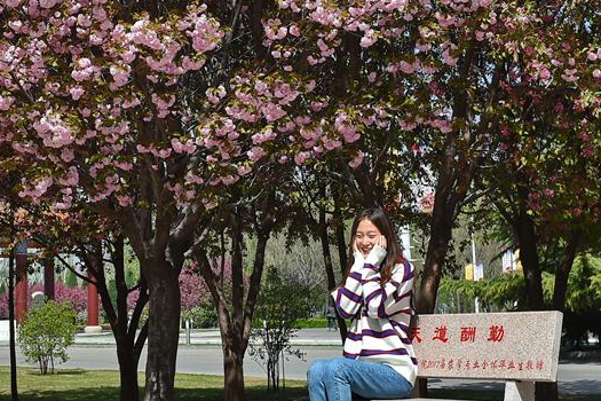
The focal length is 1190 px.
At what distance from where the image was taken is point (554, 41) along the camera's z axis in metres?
10.6

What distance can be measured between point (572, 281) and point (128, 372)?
1702 cm

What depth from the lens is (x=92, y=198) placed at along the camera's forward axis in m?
10.6

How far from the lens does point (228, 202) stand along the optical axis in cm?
1373

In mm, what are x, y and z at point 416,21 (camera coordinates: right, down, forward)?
(1102, -1712, 11404)

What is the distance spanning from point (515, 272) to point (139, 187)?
25.8 meters

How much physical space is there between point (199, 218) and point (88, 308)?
2258 inches

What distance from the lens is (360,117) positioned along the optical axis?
1010cm

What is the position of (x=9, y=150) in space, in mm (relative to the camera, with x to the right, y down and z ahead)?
(-3239, -553, 13087)

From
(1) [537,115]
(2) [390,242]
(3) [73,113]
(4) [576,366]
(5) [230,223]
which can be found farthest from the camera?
(4) [576,366]

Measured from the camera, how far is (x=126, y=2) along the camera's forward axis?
34.0 feet

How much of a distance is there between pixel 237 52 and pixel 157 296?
2.63 meters

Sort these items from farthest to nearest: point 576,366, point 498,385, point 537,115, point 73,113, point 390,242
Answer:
point 576,366, point 498,385, point 537,115, point 73,113, point 390,242

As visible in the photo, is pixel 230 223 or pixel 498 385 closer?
pixel 230 223

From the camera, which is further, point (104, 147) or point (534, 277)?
point (534, 277)

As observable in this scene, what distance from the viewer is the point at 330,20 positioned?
964 centimetres

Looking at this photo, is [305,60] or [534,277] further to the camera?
[534,277]

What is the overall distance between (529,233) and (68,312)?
16.5 m

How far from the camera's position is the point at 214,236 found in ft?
61.2

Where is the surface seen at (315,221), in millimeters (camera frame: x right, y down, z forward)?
(219, 314, 17768)

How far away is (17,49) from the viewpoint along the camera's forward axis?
968 cm

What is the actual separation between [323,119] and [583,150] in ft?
9.45

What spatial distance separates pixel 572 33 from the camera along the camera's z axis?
37.0 feet
